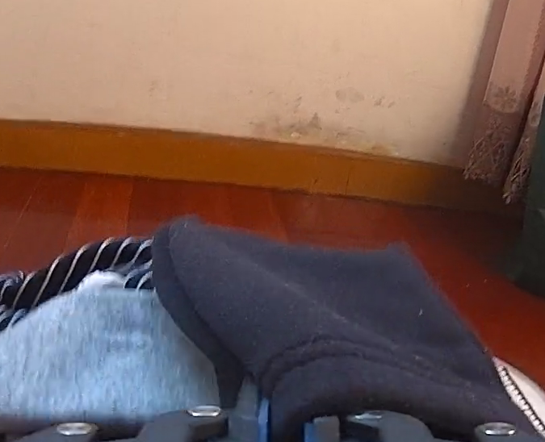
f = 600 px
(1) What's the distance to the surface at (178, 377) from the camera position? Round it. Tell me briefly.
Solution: Around 22 cm.
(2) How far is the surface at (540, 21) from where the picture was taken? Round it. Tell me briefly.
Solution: Somewhere near 107 cm.
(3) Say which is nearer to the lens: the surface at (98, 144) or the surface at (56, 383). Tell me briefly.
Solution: The surface at (56, 383), it seems.
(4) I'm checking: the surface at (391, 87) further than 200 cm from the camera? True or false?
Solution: false
